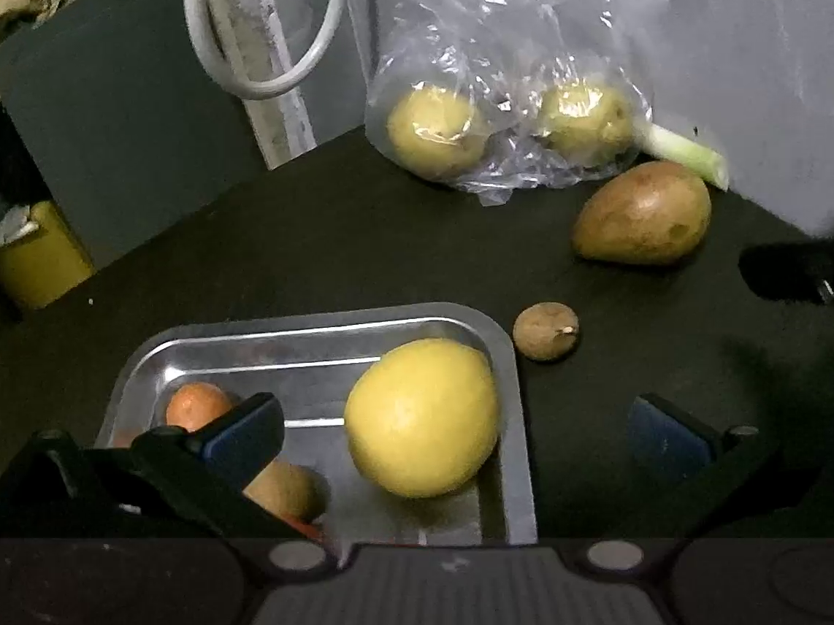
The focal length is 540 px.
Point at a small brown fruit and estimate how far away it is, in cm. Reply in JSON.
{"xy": [546, 331], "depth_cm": 23.1}
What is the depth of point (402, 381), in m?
0.184
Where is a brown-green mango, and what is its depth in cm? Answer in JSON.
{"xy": [642, 224], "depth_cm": 24.9}
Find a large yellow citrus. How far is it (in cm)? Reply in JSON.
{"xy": [421, 416], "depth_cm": 17.8}
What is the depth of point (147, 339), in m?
0.261
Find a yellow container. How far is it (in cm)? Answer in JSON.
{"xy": [40, 259], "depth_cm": 117.5}
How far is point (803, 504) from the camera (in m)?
0.065
